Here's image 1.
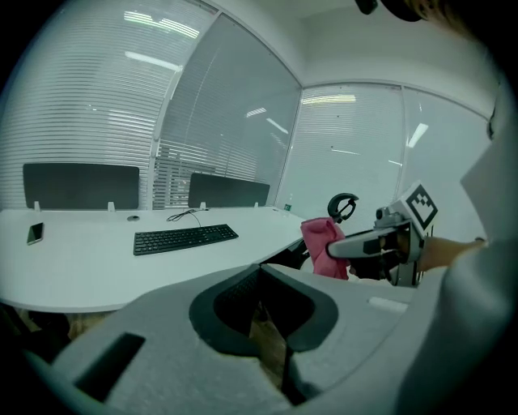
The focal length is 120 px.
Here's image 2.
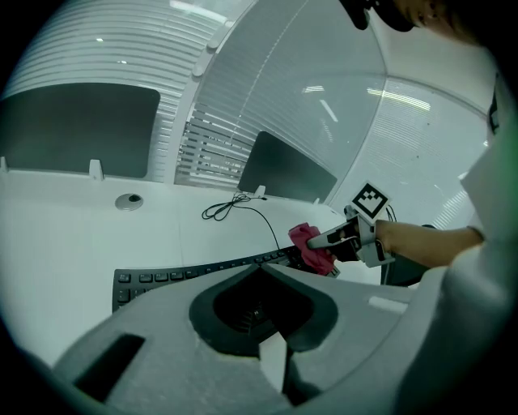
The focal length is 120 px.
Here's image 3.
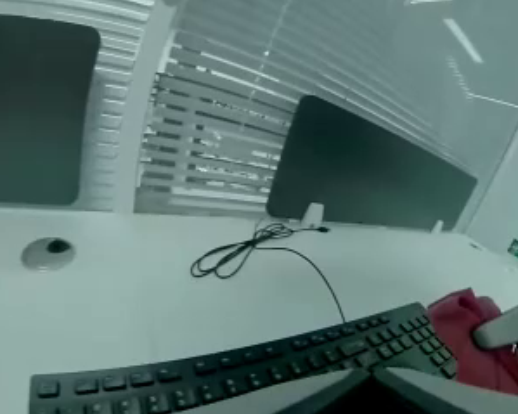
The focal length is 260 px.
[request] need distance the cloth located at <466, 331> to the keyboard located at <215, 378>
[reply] 22.8 cm
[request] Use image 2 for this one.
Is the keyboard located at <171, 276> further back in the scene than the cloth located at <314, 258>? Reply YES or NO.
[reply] NO
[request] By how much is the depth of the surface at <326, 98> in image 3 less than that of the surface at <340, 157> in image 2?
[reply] 29.7 cm
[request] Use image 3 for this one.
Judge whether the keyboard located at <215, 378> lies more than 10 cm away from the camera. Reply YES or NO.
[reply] YES
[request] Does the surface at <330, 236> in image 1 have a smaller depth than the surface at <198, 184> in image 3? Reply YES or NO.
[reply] YES
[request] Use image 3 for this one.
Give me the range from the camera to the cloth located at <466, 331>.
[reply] 17.1 cm
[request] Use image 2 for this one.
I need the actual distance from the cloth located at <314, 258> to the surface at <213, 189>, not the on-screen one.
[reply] 39.8 cm
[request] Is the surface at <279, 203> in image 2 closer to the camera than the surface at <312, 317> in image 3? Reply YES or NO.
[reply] NO
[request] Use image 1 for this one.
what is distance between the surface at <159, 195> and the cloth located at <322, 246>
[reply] 86.0 cm
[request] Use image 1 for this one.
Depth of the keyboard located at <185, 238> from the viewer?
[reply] 44.4 cm
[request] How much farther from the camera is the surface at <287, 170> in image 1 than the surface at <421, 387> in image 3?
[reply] 134.1 cm
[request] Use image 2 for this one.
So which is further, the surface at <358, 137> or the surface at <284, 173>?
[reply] The surface at <358, 137>
